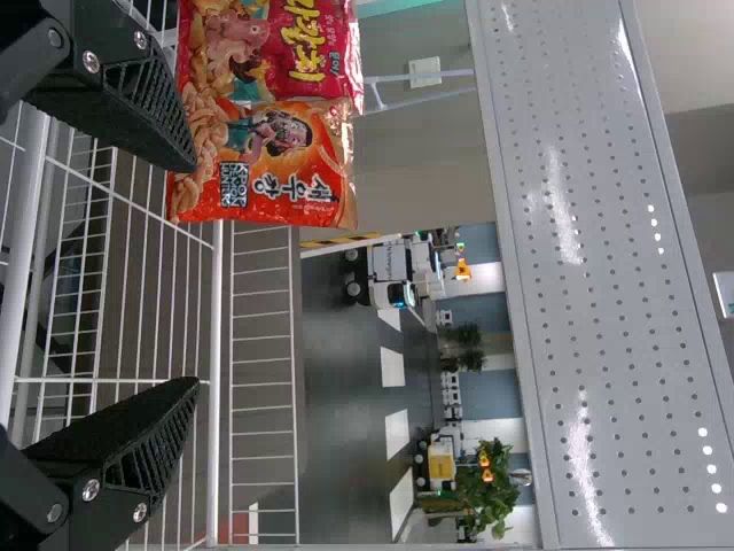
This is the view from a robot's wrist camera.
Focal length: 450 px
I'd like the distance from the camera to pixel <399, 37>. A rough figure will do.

About 179 centimeters

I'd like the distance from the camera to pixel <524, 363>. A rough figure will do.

About 46 centimeters

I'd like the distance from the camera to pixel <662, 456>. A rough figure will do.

About 42 centimeters

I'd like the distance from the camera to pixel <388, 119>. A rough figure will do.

About 172 centimeters

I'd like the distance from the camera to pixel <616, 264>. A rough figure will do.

About 47 centimeters

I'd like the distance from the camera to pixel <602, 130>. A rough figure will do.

About 50 centimeters

